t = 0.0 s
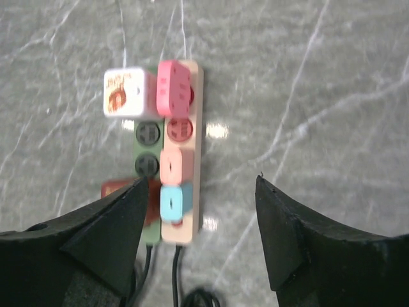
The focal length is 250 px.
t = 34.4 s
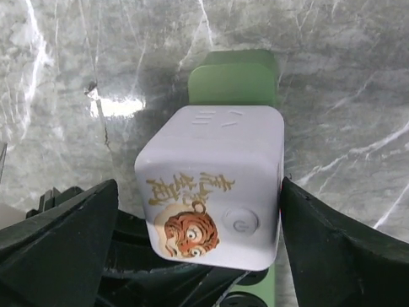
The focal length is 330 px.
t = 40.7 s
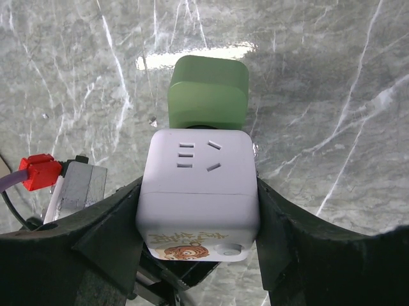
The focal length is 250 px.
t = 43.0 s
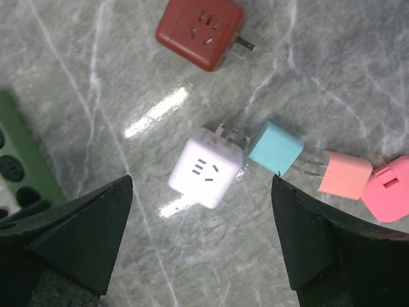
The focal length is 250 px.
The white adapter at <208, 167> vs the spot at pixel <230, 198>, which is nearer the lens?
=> the white adapter at <208, 167>
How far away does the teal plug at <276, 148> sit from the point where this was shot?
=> 9.9 inches
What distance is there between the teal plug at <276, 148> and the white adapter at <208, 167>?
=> 2.8 inches
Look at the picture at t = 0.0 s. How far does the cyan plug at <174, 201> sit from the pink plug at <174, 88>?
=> 5.2 inches
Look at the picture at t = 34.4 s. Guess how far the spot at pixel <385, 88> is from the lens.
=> 7.1 inches
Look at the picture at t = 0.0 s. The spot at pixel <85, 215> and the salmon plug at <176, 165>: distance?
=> 8.1 inches
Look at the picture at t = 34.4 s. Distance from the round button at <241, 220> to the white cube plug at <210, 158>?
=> 1.1 inches
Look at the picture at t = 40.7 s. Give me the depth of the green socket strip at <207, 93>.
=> 6.0 inches
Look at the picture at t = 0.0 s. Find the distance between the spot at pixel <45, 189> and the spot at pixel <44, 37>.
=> 10.2 inches
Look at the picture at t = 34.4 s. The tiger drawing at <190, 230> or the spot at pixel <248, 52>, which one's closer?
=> the tiger drawing at <190, 230>
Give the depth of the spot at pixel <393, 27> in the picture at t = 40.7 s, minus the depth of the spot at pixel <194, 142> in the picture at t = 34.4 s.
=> 2.5 inches
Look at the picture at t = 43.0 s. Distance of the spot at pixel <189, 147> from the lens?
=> 9.3 inches
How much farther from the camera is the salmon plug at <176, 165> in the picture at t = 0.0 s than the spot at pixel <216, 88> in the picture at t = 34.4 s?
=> 4.9 inches
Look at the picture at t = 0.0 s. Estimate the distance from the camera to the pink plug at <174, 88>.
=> 11.4 inches
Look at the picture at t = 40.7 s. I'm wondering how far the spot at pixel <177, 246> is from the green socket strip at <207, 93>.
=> 3.5 inches
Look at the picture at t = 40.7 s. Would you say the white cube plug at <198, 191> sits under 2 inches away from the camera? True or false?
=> false
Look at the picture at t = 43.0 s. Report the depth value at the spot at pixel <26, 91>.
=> 12.0 inches
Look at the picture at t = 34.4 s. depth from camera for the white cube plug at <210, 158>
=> 4.9 inches
